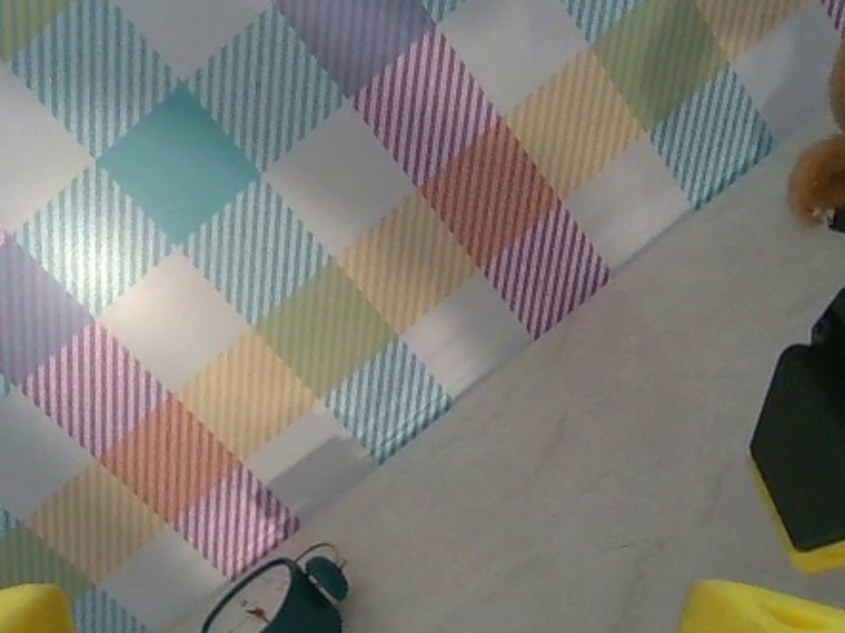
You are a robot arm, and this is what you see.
> If a left-to-right scan line sweeps across the photo, does it pass the gripper after or before the clock?
after
> If the clock were pushed a little toward the left edge of the frame, would it get farther from the centre?
yes
